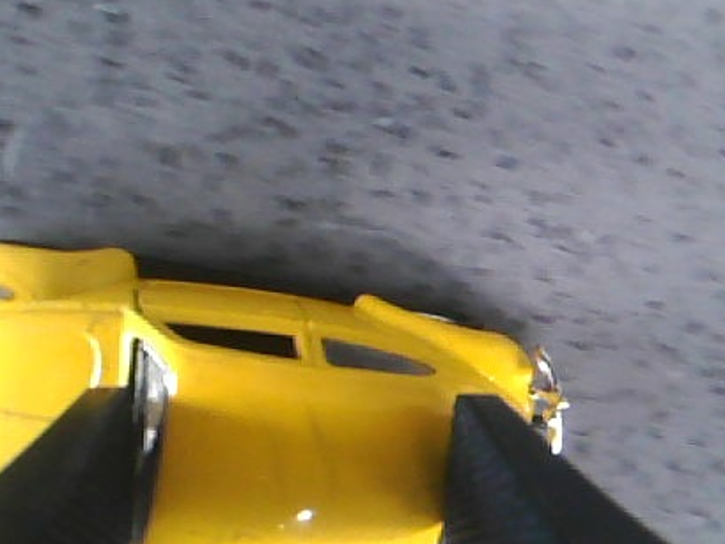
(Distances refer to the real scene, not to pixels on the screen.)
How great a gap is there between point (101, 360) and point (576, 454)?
86 mm

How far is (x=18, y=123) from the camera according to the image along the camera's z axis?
119 mm

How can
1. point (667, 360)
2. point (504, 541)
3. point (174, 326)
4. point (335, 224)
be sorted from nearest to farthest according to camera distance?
point (504, 541), point (174, 326), point (335, 224), point (667, 360)

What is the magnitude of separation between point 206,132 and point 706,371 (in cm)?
9.5

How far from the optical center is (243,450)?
10.1cm

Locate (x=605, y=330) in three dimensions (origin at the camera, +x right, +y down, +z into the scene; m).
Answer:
(0.040, 0.010, 0.151)

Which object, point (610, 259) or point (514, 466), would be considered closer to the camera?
point (514, 466)

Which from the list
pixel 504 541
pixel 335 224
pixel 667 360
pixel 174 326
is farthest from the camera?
pixel 667 360

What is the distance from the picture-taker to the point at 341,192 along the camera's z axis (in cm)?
13.4

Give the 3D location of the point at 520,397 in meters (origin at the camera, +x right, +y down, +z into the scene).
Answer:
(0.022, 0.018, 0.129)

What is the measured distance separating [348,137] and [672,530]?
0.09 metres

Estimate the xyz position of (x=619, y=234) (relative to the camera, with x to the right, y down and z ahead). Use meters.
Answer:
(0.042, -0.006, 0.148)

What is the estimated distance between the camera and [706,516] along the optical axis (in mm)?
163

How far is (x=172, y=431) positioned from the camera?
0.10 metres

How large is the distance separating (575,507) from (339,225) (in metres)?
0.06

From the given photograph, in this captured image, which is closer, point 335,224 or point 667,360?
point 335,224

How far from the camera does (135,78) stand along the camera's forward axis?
12.3 cm

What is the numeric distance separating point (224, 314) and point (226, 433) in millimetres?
18

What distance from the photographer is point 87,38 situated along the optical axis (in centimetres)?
12.0

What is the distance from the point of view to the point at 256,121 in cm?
12.8

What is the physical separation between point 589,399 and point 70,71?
0.10 meters

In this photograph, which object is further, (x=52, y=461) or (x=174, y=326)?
(x=174, y=326)

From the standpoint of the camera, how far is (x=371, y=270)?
0.14m
